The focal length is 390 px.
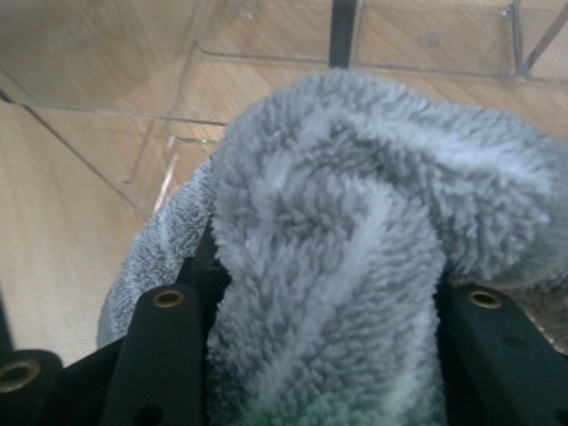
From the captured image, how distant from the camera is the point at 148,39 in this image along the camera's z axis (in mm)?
215

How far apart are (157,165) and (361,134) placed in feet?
0.42

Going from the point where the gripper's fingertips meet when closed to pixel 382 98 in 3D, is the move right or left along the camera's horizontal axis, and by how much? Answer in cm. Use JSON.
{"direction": "right", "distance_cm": 1.7}

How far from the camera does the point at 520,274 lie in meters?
0.08

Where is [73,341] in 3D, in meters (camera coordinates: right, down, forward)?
(-0.085, 0.052, 0.151)

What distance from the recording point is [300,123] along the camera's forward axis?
0.08 metres

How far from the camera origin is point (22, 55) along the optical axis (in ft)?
0.71

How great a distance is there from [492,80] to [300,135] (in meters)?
0.15

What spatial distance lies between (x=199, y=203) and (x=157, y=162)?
97 mm

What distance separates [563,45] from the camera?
19.5 cm

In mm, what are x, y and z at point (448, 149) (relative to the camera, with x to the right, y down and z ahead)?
(33, -13, 78)

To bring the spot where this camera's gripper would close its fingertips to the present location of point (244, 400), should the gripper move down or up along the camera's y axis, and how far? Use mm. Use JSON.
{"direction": "down", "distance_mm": 23}

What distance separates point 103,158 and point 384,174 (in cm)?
15.4

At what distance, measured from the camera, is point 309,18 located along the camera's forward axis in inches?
8.37

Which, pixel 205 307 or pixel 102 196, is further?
pixel 102 196

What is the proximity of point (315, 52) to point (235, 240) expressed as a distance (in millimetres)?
157

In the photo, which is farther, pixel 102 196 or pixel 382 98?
pixel 102 196

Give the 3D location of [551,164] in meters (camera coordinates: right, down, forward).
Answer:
(0.054, -0.010, 0.080)

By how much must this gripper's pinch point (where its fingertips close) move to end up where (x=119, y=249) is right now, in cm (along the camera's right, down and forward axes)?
(-7.6, 0.7, 5.3)

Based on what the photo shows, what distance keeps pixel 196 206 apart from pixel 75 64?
0.17 metres

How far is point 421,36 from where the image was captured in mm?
203

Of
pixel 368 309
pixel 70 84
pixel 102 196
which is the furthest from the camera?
pixel 70 84

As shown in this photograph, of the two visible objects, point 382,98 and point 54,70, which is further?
point 54,70

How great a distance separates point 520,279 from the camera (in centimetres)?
8.1

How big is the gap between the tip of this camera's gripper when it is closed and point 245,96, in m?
0.11

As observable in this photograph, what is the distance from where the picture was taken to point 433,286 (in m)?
0.07

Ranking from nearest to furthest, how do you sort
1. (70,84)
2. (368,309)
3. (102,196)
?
(368,309) → (102,196) → (70,84)
